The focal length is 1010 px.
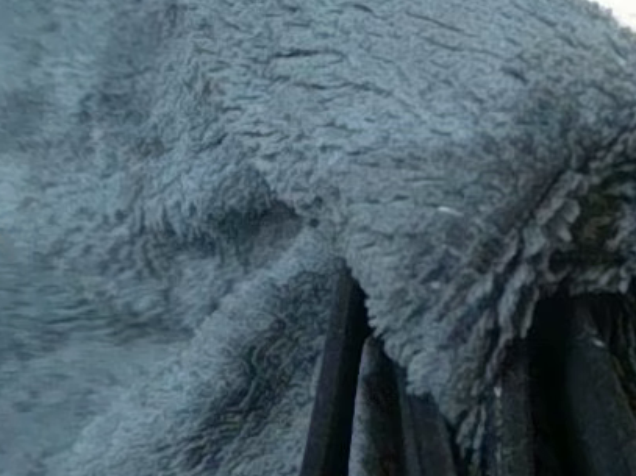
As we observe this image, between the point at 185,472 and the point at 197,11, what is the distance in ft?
0.208

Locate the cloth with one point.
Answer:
(302, 134)

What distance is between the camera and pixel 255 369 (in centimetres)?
13.8

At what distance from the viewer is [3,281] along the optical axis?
0.162m

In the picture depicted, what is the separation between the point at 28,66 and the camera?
15.7 cm

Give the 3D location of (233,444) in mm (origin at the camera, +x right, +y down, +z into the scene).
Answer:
(-11, 29, 140)

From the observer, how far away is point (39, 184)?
0.157 m

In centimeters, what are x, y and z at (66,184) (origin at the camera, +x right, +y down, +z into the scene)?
(-3.7, -0.8, 15.5)

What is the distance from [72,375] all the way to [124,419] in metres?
0.016

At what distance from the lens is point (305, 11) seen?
12.8cm

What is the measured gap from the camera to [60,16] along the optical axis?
15.5 centimetres

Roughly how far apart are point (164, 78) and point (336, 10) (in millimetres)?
32

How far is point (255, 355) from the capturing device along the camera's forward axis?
0.138 meters

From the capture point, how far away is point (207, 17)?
0.139 m
